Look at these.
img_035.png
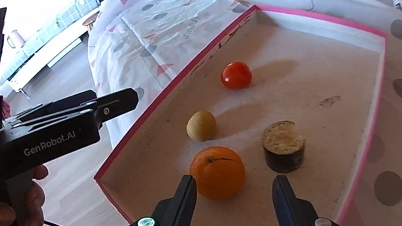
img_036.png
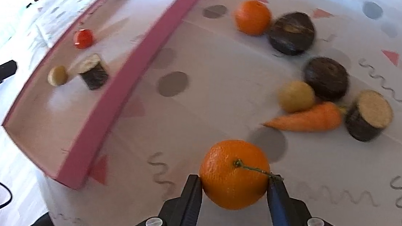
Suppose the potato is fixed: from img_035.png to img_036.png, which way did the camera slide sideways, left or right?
left

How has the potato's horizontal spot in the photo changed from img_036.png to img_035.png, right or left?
left

